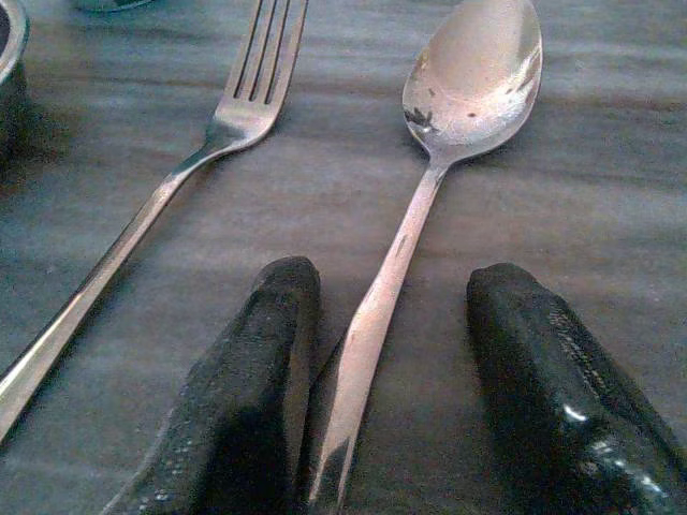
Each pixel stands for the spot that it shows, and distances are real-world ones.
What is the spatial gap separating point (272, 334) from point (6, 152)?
13.0cm

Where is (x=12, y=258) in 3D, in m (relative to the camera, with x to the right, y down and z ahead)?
(-0.094, 0.002, 0.121)

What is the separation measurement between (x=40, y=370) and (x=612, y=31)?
8.84 inches

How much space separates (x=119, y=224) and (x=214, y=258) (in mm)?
33

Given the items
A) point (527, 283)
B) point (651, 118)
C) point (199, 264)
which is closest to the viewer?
point (527, 283)

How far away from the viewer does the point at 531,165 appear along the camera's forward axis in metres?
0.131

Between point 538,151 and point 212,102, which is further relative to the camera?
point 212,102

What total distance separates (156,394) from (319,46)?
14.3cm

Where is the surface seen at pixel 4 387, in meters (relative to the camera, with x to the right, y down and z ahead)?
(-0.077, 0.031, 0.097)

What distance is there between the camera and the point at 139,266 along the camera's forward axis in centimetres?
11.7

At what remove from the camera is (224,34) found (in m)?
0.185

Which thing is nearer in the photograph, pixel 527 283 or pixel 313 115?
pixel 527 283

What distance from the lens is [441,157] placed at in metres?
0.131

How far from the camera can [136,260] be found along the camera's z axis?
118mm

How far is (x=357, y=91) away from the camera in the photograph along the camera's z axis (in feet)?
0.512

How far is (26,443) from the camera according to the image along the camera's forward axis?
0.301ft

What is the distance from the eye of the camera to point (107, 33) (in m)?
0.191

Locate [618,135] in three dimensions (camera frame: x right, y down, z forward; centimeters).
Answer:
(8.8, -3.7, 13.7)

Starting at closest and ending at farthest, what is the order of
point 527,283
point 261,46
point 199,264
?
1. point 527,283
2. point 199,264
3. point 261,46

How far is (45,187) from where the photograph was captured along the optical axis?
13.6 cm

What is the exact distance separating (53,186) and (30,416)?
7.4cm

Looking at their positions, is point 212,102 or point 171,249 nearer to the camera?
point 171,249
